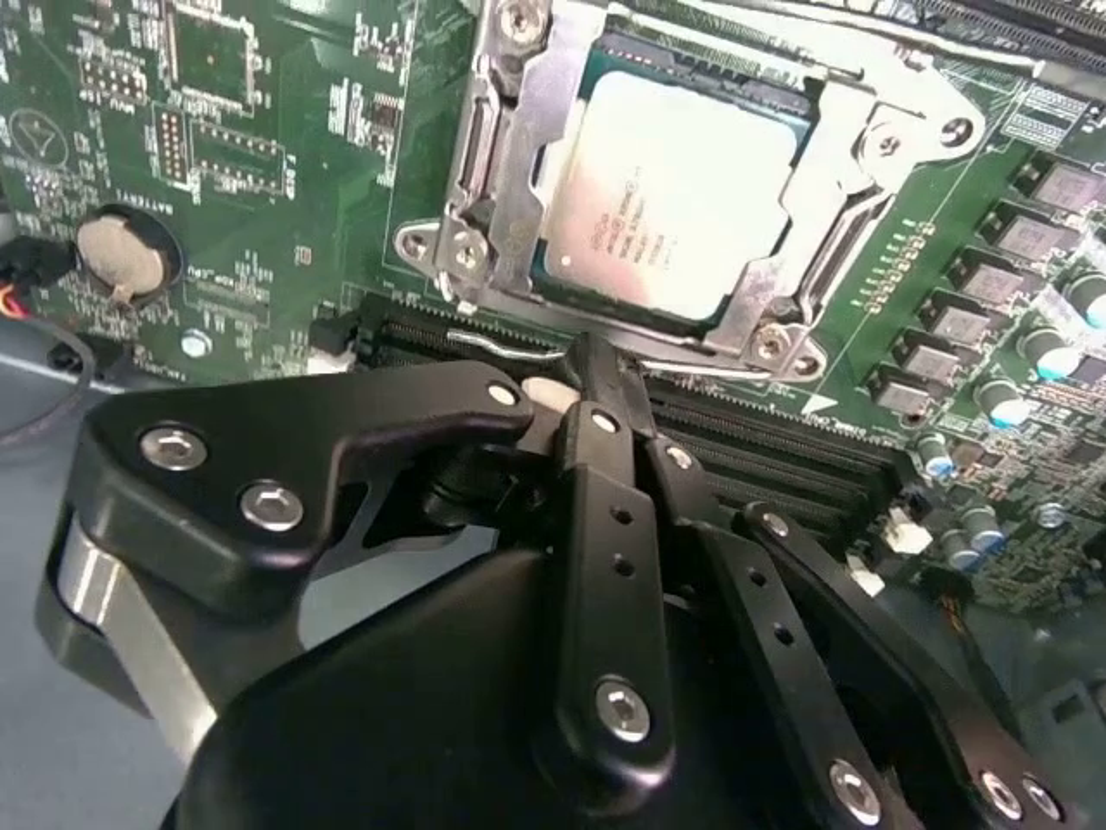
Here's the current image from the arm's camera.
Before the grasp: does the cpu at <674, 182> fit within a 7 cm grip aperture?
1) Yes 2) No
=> 1
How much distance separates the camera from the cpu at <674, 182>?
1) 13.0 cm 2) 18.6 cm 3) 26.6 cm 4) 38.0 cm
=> 1
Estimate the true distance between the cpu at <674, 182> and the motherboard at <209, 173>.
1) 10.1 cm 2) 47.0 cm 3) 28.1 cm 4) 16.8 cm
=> 1
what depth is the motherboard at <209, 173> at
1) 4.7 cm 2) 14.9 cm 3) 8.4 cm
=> 2
